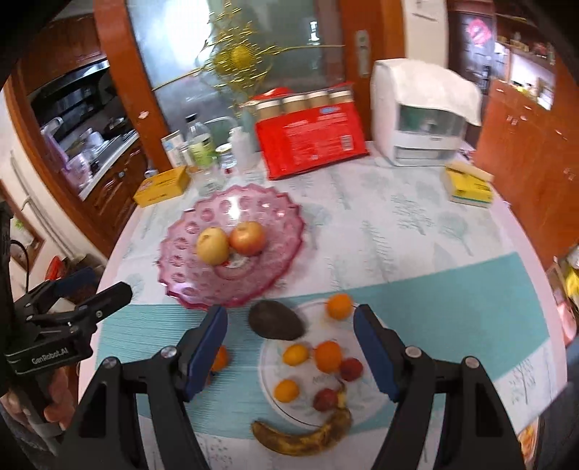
Q: How far is the spot at pixel <243, 405> from me, looking through this camera? Report lengths in inches. No need to be exact. Digits only.
A: 10
Q: Need to know if the spot at pixel <140, 176> is further from the camera than the spot at pixel <354, 109>. True or false?
A: True.
Q: Guess how far the spot at pixel <277, 195> is from the lens. Report lengths in inches. No need to be exact. Digits only.
A: 16
Q: closer one? the spot at pixel <152, 157> / the spot at pixel <375, 287>
A: spot at pixel <375, 287>
Q: Would you say the spot at pixel <292, 205> lies more than 11 in from where the camera is? True or false?
A: True.
Q: Can you estimate how far the spot at pixel <140, 176> is from the spot at pixel <152, 157>? Report lengths in inches. No need to be exact. Digits only.
A: 43
